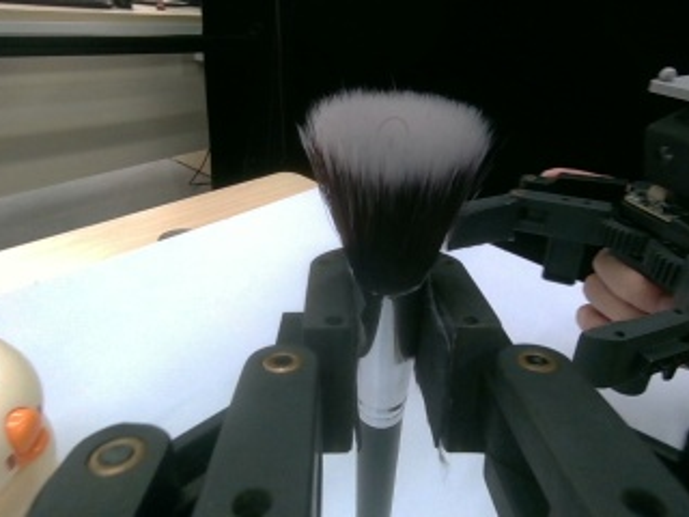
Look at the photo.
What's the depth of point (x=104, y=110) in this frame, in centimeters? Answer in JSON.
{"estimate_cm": 148.8}
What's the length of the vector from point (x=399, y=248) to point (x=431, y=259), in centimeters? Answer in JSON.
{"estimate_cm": 0.7}
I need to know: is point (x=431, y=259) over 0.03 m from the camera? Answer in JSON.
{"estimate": true}
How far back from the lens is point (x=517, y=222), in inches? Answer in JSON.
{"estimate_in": 9.6}
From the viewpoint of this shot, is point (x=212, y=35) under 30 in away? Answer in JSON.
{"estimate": false}
